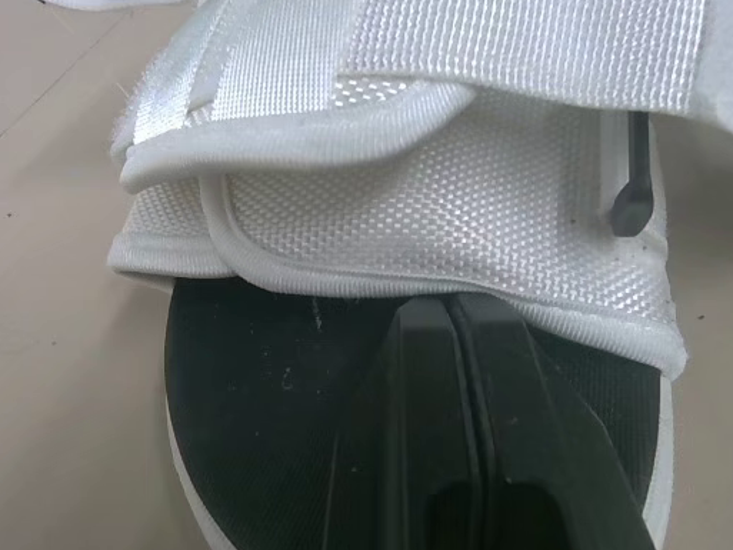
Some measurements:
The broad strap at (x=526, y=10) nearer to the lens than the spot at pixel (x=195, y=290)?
yes

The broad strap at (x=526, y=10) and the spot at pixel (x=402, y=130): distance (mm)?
Somewhere around 28 mm.

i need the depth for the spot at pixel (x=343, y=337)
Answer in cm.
It's about 9.9 cm away.

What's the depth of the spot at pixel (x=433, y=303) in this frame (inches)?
Depth: 3.3 in.

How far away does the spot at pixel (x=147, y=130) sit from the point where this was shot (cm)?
Maybe 11.3 cm.

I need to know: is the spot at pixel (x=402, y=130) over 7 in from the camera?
no

